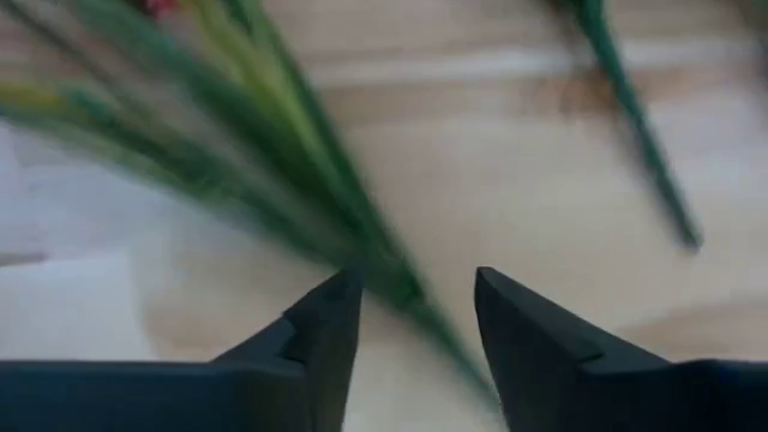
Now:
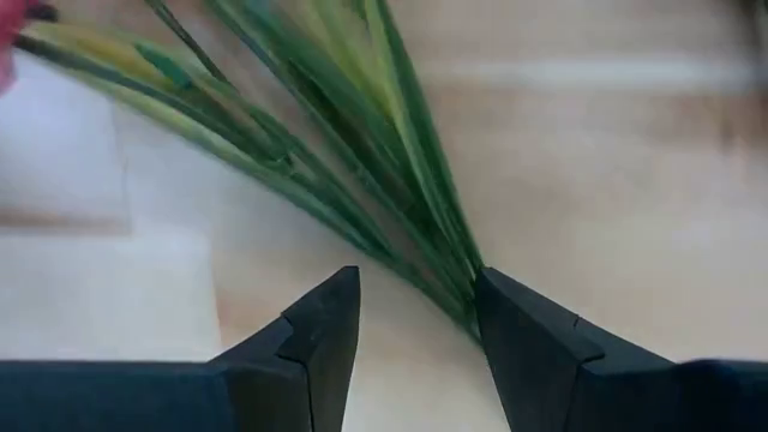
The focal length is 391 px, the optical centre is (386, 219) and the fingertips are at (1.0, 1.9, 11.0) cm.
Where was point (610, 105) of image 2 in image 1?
[470, 91]
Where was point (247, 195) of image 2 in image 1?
[172, 213]
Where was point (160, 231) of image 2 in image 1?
[77, 255]
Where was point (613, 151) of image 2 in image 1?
[482, 131]
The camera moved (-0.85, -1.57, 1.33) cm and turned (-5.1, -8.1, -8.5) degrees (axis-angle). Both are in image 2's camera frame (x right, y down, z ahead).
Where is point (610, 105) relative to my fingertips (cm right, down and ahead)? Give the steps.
Match in image 1: (470, 91)
Lens distortion: small
Without the rotation = (470, 91) rotated by (5.1, 8.1, 8.5) degrees = (556, 64)
Shift in x = 556 - 610 = -54 px
Pixels from centre = 556 - 386 = 170 px
Depth = (focal length * move right - pixels from centre * move ahead) / shift = (391 * (-0.85) - 170 * 1.33) / (-54) = (-332.35 - 226.1) / (-54) = -558.45 / (-54) = 10.3 cm
Right of the camera = (x - centre x) * depth / focal length = (610 - 386) * 10.3 / 391 = 5.9 cm
Down from the camera = (y - centre y) * depth / focal length = (105 - 219) * 10.3 / 391 = -3.0 cm
Offset = (right, down, depth) - fingertips = (5.9, -3.0, 10.3) - (1.0, 1.9, 11.0) = (4.9, -4.9, -0.7) cm
Would closing now pinch that exact spot? no
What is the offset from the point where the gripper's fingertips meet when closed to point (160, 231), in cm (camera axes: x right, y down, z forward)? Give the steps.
Match in image 1: (77, 255)
Lens distortion: small
Without the rotation = (77, 255) rotated by (5.1, 8.1, 8.5) degrees = (159, 181)
Shift in y = 181 - 231 = -50 px
Pixels from centre = 181 - 219 = -38 px
Depth = (focal length * move down - pixels from centre * move ahead) / shift = (391 * (-1.57) - (-38) * 1.33) / (-50) = (-613.87 - (-50.54)) / (-50) = -563.33 / (-50) = 11.3 cm
Right of the camera = (x - centre x) * depth / focal length = (160 - 386) * 11.3 / 391 = -6.5 cm
Down from the camera = (y - centre y) * depth / focal length = (231 - 219) * 11.3 / 391 = 0.3 cm
Offset = (right, down, depth) - fingertips = (-6.5, 0.3, 11.3) - (1.0, 1.9, 11.0) = (-7.5, -1.6, 0.3) cm
Would closing now pinch that exact spot? no
